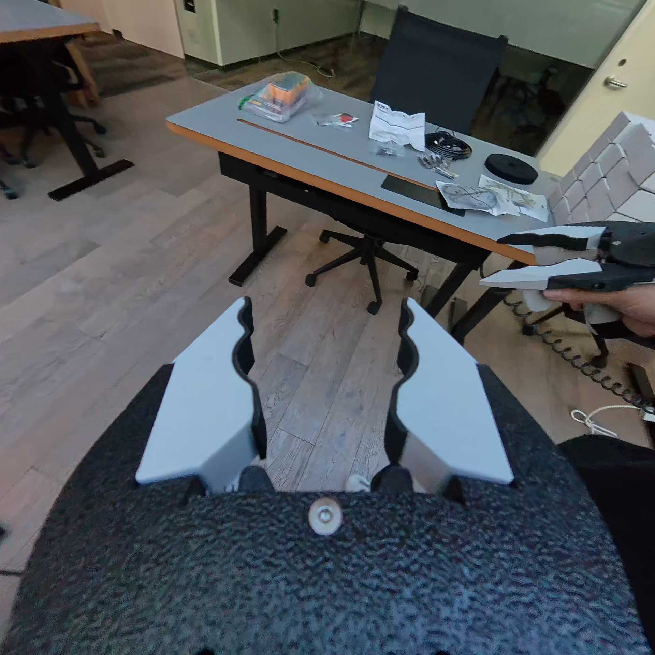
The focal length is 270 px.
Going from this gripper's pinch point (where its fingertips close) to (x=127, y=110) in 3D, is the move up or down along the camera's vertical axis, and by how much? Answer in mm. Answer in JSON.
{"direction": "up", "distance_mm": 1942}

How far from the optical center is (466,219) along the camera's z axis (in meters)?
0.781

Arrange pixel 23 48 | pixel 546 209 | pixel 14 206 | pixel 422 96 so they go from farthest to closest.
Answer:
pixel 14 206 → pixel 23 48 → pixel 422 96 → pixel 546 209

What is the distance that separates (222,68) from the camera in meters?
3.527

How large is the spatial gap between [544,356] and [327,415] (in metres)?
1.307

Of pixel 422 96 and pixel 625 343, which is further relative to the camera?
pixel 625 343

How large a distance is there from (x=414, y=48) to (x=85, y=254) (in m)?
1.832

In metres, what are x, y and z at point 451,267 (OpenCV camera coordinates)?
(0.854, -0.412, 1.893)

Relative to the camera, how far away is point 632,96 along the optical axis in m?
2.054

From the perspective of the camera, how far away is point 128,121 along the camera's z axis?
236.6cm

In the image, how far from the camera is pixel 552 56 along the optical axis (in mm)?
2110

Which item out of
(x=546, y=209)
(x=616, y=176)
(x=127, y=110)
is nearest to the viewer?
(x=616, y=176)

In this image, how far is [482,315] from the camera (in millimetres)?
1321

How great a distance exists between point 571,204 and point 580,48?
7.705ft

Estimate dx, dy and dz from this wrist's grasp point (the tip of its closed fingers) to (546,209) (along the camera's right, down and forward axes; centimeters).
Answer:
(71.6, -37.2, 74.5)

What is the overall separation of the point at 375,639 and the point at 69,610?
4.6 centimetres

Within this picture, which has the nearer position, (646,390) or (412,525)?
(412,525)

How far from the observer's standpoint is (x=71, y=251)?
145.2 cm

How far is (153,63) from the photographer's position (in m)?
3.286

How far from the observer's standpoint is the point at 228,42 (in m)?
3.392

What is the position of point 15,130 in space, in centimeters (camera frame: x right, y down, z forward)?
(-225.9, -142.3, 198.8)

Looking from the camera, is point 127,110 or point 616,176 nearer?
point 616,176

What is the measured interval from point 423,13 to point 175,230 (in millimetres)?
2731

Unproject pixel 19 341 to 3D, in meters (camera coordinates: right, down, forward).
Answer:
(-1.277, 0.057, 1.140)

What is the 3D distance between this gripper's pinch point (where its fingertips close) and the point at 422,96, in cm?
147.6

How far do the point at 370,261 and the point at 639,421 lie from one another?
1597 mm

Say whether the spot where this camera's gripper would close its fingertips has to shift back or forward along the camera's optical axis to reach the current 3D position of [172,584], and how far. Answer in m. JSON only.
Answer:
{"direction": "back", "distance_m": 0.111}
